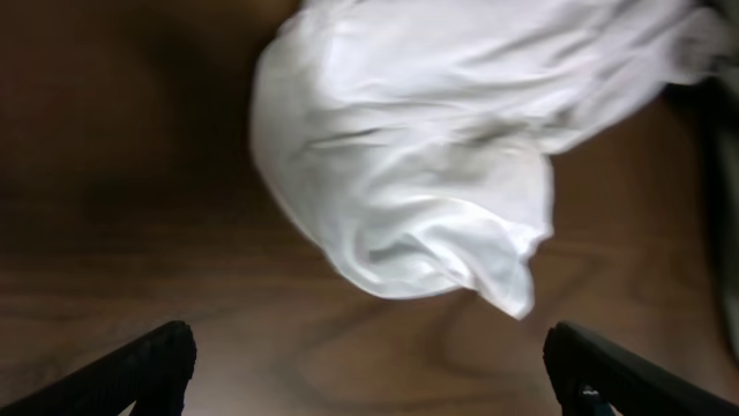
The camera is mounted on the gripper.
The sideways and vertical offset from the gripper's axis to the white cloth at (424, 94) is 1.4 in right and 1.2 in up.
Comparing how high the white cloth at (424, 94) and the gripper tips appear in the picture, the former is higher.
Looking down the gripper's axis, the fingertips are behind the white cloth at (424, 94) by 7.3 in.
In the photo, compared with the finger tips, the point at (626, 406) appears lower.
